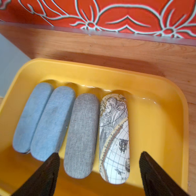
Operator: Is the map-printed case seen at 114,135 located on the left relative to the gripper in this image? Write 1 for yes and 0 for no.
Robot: 0
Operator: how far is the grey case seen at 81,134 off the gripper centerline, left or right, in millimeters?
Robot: Left 39 mm
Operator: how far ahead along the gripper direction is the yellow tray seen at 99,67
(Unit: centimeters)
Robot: 16.4 cm
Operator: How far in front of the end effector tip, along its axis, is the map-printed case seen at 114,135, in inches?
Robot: 3.8 in
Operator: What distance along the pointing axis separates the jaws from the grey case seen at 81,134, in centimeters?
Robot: 10.4 cm
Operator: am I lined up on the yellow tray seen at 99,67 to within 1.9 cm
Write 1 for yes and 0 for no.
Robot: 0
